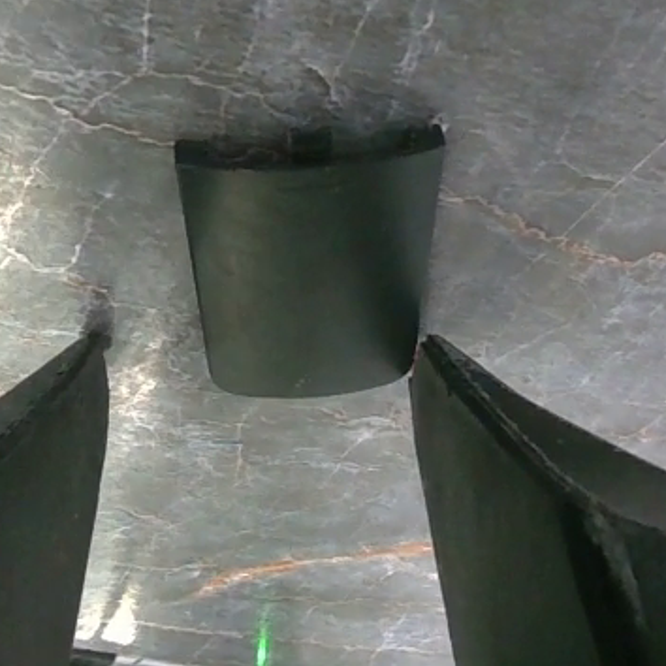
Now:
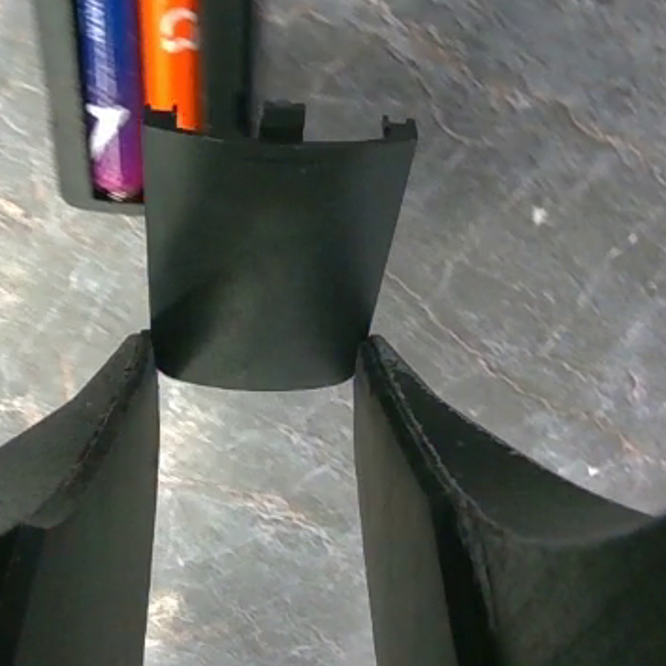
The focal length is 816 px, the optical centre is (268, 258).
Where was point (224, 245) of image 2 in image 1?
moved
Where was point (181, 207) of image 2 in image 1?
moved
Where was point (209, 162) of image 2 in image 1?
moved
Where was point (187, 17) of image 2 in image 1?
out of view
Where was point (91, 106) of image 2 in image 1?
moved
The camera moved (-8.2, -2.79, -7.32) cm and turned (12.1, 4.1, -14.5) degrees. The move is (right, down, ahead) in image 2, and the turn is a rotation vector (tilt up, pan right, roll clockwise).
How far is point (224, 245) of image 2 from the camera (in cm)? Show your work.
In image 1: it moved, so can't triangulate
Depth ≈ 12.1 cm
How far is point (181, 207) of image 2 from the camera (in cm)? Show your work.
In image 1: it moved, so can't triangulate
Depth ≈ 12.0 cm
